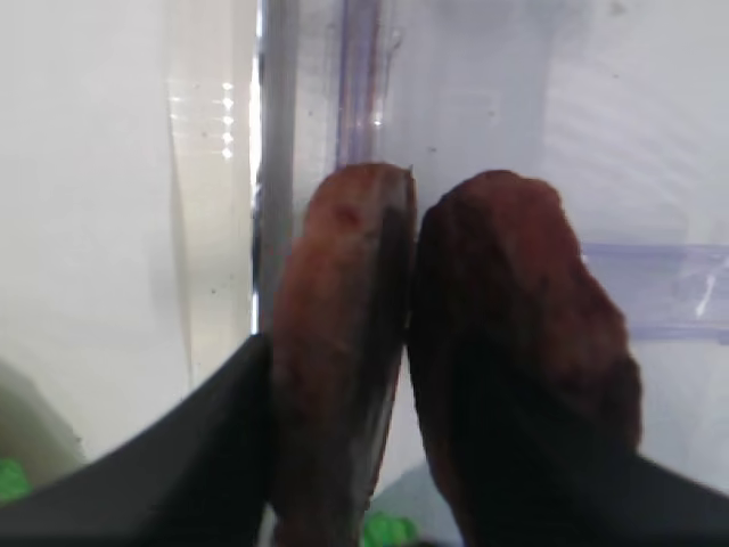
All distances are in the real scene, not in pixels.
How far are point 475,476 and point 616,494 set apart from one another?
0.040 metres

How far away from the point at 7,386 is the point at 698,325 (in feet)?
0.770

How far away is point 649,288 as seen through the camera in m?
0.194

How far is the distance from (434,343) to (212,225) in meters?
0.086

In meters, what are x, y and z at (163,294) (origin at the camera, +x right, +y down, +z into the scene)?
(-0.064, 0.012, 0.175)

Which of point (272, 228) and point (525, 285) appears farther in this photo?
point (272, 228)

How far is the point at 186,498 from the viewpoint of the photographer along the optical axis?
0.062m

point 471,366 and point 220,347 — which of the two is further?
point 220,347

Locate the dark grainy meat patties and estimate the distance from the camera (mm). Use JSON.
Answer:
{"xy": [515, 274], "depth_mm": 99}

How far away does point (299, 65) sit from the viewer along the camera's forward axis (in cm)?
16.0

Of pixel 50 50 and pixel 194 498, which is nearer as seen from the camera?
pixel 194 498

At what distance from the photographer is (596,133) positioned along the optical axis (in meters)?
0.175

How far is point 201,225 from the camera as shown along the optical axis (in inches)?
6.68

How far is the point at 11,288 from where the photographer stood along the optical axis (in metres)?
0.169

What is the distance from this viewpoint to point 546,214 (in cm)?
10.2

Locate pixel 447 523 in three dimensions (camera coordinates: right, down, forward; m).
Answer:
(0.031, 0.103, 0.216)

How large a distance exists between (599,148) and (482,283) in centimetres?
9.7

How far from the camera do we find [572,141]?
0.175m
